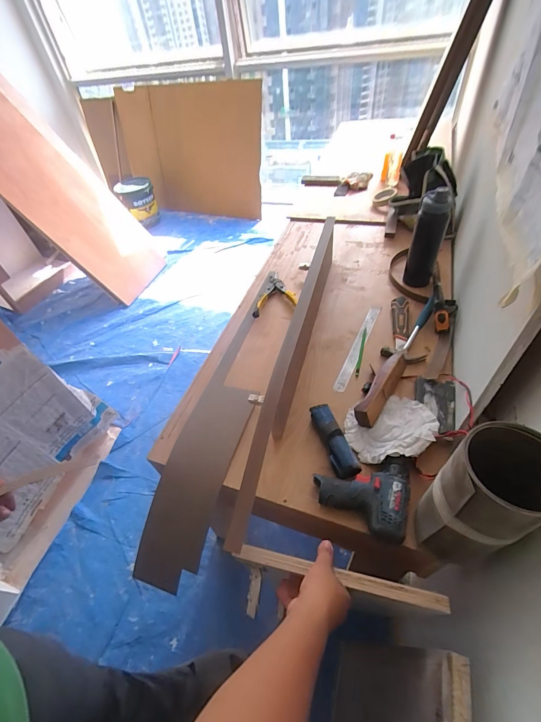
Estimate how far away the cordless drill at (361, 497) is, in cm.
59.7
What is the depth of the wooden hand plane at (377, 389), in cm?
73.5
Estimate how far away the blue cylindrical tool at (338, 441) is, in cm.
67.6
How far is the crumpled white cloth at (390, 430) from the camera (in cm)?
67.8
